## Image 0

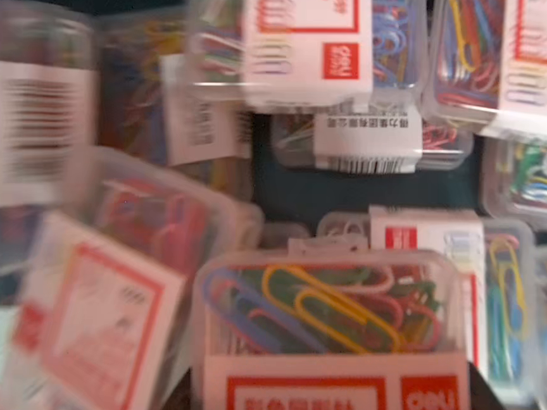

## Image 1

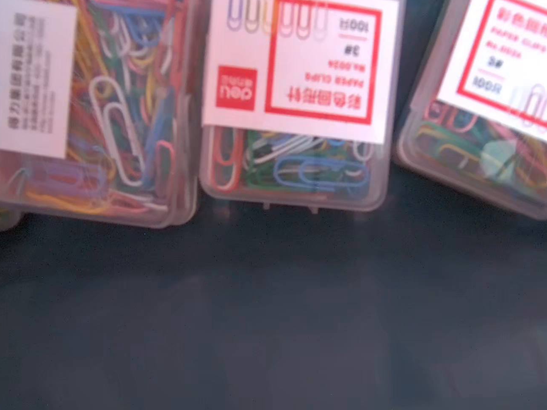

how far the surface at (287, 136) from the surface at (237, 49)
0.027 m
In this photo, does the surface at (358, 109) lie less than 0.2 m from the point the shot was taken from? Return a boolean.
true
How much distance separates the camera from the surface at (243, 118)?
0.082 m
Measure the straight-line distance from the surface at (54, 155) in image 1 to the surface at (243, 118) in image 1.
0.056 m
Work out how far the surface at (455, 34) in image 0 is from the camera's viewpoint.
0.114 m
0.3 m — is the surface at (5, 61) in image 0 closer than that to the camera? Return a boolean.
true
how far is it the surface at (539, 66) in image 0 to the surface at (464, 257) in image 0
0.059 m
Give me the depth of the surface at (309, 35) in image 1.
0.080 m
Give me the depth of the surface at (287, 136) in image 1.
0.082 m
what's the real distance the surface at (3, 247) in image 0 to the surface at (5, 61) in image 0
0.053 m
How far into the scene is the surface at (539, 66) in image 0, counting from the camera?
0.108 m
